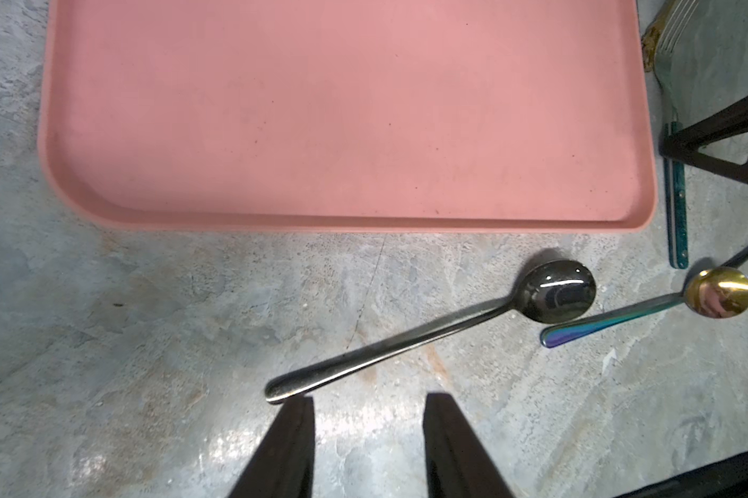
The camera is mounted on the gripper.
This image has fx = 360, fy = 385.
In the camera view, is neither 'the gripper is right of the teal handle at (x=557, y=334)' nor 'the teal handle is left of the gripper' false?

no

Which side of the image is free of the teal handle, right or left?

left

